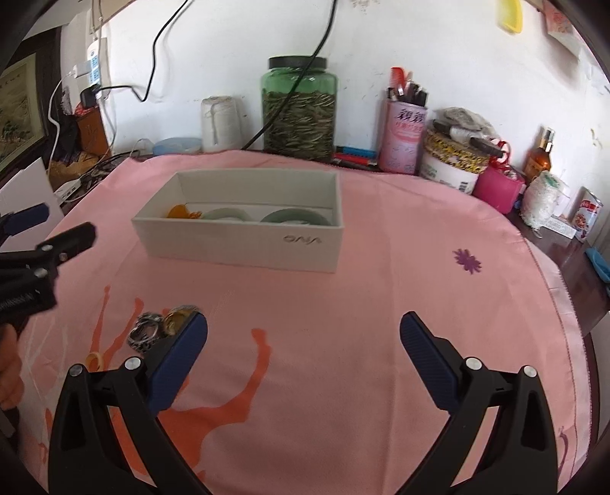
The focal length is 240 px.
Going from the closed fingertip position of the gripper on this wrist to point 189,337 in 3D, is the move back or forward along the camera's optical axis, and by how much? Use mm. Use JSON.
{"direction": "back", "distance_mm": 42}

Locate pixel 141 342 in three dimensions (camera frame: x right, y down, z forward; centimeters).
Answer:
(-11.3, 6.6, 12.6)

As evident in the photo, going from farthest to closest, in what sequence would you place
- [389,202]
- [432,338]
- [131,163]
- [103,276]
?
[131,163]
[389,202]
[103,276]
[432,338]

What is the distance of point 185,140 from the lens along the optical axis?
412 mm

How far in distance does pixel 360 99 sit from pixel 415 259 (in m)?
0.277

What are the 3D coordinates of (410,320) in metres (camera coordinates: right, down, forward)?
(0.049, 0.032, 0.096)

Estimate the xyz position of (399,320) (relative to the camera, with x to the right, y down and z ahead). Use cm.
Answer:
(7.0, 5.2, 15.5)

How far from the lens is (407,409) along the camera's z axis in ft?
0.350

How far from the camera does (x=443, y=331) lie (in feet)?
0.475

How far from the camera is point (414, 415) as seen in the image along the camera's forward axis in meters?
0.103

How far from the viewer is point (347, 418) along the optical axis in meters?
0.107

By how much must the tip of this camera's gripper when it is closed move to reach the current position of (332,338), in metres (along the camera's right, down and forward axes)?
(0.018, 0.022, 0.018)

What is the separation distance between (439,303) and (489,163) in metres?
0.254

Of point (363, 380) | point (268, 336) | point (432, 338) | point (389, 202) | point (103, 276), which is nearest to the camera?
point (432, 338)

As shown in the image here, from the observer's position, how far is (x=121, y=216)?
9.96 inches

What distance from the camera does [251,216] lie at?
0.801 ft

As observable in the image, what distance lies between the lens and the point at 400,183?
0.290 m

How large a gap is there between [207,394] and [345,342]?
95mm

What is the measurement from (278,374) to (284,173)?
186mm

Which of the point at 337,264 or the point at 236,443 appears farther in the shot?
the point at 337,264

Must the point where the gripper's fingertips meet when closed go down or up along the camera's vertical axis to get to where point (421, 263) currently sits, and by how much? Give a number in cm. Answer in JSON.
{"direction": "up", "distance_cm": 2.3}

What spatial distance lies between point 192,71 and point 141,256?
0.374 metres

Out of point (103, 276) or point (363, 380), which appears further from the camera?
point (103, 276)

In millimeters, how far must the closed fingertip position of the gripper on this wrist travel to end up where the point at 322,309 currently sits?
38

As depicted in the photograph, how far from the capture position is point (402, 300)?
0.167 meters

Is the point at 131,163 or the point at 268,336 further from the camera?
the point at 131,163

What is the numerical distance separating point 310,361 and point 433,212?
9.14 inches
